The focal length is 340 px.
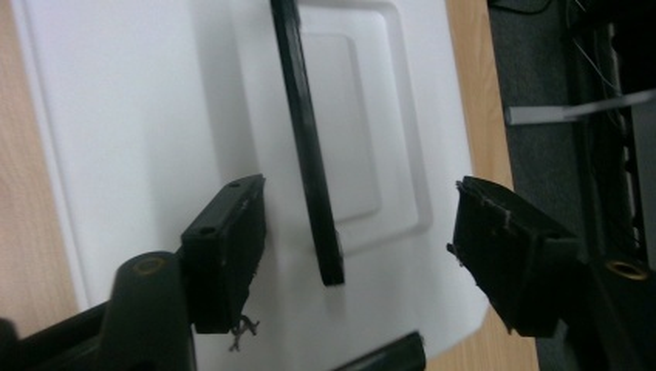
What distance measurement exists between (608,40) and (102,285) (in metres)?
2.083

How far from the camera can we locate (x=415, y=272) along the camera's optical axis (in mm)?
158

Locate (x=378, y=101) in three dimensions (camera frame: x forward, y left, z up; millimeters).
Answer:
(158, -24, 39)

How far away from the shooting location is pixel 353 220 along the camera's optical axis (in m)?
0.148

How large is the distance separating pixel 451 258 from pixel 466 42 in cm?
30.6

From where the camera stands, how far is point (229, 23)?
123mm

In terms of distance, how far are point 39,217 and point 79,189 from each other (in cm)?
15.3

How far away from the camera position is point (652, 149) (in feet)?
4.023

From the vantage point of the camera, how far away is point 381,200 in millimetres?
155

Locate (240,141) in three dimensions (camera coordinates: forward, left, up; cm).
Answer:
(12.3, 3.2, 1.6)

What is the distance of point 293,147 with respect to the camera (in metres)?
0.132

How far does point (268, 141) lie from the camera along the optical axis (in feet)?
0.419

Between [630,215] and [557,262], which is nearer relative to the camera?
[557,262]

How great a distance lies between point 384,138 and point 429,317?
0.088 meters

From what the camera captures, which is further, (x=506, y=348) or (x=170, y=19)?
(x=506, y=348)

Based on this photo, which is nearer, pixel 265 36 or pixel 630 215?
pixel 265 36

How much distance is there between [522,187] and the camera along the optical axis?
4.380 feet

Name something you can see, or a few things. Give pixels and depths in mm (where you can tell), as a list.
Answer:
- lid (140, 108): 110 mm
- flat black handle (305, 139)
